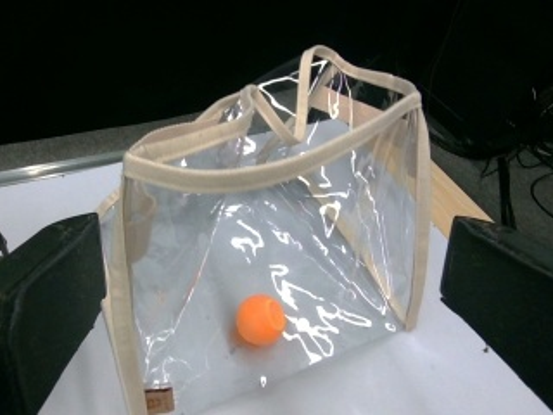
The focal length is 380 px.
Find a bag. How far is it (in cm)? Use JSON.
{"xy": [270, 201], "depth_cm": 42.4}
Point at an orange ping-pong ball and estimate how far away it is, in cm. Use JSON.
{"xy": [261, 315], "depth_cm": 30.7}
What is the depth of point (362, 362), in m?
0.32
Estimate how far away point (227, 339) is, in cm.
32.0
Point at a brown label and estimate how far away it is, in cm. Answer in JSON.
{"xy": [159, 396], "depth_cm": 24.2}
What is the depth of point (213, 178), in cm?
14.9
